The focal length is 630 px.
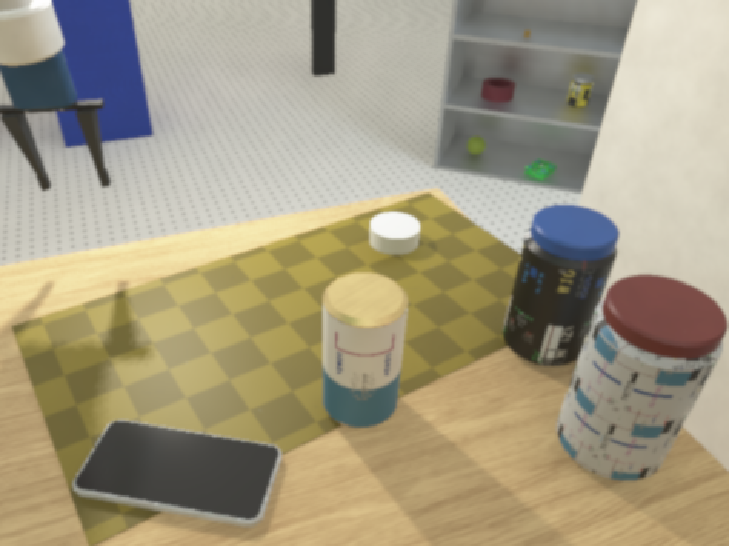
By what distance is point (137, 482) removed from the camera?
47.3 cm

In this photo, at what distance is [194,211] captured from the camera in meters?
2.073

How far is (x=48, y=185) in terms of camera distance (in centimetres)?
66.9

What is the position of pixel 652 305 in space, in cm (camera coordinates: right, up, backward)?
(20.1, -2.3, -45.3)

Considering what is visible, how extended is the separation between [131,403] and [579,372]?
0.377m

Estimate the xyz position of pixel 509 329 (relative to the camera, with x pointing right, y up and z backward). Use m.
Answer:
(0.139, -0.055, -0.613)

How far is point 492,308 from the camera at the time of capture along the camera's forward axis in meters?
0.678

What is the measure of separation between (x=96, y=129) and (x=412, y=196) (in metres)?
0.413

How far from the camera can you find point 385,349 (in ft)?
1.590

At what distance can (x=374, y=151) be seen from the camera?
8.147 feet

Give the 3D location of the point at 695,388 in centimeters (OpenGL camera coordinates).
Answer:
(22.9, -8.0, -44.7)

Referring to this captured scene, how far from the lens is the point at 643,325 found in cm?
43.5

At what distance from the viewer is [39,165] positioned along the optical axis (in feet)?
2.139

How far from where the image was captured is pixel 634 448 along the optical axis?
0.479 meters

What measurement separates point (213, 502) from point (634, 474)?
0.325 metres
